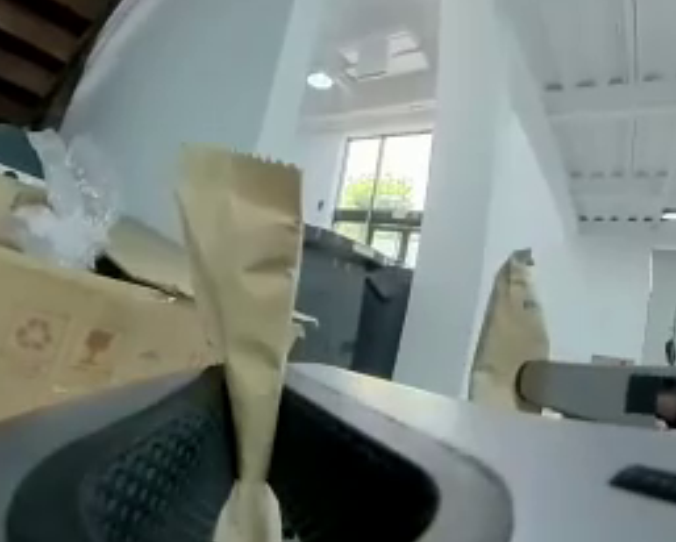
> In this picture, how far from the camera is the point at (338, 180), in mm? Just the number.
4604
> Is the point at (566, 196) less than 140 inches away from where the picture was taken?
no
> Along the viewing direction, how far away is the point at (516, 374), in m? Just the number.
0.249
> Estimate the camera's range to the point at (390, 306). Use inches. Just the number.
65.1
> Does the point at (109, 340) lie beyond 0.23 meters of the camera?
yes
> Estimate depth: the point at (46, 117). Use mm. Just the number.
1570
